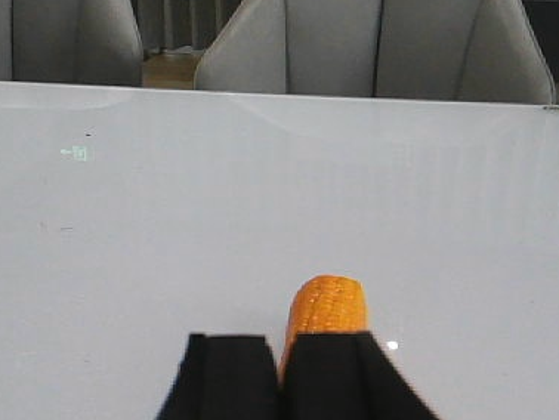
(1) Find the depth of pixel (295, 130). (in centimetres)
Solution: 78.0
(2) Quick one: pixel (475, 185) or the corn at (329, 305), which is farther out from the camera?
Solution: pixel (475, 185)
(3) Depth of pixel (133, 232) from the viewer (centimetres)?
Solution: 56.7
